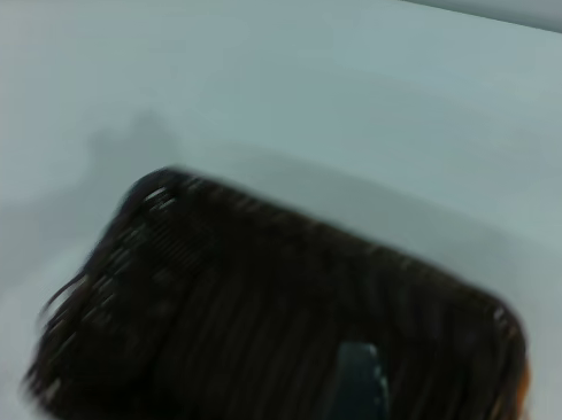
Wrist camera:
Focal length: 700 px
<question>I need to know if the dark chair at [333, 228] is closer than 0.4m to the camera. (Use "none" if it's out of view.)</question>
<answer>none</answer>
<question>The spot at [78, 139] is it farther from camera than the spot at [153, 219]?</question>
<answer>Yep</answer>
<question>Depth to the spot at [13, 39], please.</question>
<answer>0.838m</answer>
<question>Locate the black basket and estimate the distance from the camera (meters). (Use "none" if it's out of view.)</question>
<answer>[275, 333], 0.567m</answer>
